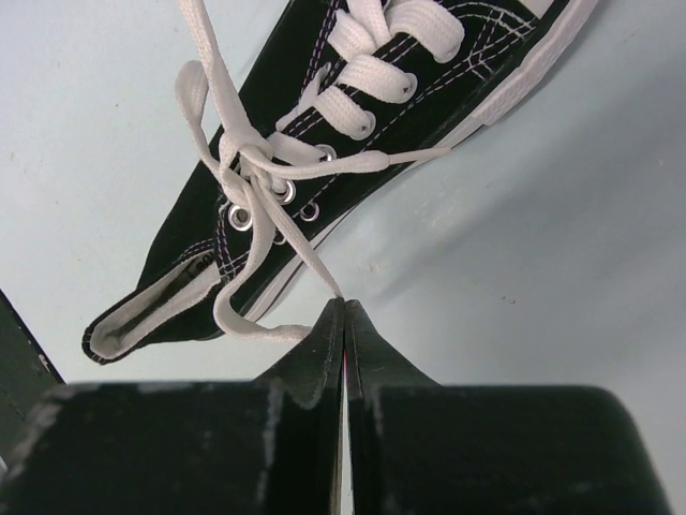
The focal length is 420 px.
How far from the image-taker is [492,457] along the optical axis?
0.101 ft

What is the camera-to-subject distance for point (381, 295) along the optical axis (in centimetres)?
19.5

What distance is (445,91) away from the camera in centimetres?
13.4

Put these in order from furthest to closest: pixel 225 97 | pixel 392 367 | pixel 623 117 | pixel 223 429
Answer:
1. pixel 623 117
2. pixel 225 97
3. pixel 392 367
4. pixel 223 429

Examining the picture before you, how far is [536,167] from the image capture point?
0.528ft

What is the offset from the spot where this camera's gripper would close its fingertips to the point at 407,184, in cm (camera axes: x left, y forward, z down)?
(-2.7, 3.2, -5.0)

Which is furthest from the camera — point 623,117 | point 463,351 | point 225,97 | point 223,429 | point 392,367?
point 463,351

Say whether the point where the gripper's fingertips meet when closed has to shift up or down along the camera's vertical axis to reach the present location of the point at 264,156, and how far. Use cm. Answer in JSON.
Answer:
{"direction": "up", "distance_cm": 4.7}

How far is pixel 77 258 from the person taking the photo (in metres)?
0.275

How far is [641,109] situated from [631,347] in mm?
87

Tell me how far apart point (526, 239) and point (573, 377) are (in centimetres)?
5.9

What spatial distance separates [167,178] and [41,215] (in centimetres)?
11.9

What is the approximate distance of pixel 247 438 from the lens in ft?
0.106

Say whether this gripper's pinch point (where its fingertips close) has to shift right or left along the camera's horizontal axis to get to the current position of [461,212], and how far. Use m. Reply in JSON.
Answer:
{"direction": "right", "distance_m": 0.049}

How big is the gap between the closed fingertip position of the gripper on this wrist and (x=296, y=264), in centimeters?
4.8

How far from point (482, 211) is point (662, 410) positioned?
102 mm

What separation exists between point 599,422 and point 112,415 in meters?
0.039

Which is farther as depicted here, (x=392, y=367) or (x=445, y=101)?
(x=445, y=101)

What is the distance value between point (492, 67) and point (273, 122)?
0.080 meters

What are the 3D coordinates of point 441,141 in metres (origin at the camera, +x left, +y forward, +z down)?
(-0.033, 0.148, -0.042)

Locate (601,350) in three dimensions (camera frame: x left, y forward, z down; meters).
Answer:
(-0.100, 0.163, 0.035)

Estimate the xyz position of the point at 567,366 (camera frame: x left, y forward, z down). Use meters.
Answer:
(-0.089, 0.169, 0.043)

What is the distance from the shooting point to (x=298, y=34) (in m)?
0.156

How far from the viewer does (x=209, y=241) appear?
0.555ft

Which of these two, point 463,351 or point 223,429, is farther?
point 463,351

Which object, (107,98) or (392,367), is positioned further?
(107,98)

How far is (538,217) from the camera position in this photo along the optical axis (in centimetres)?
16.4
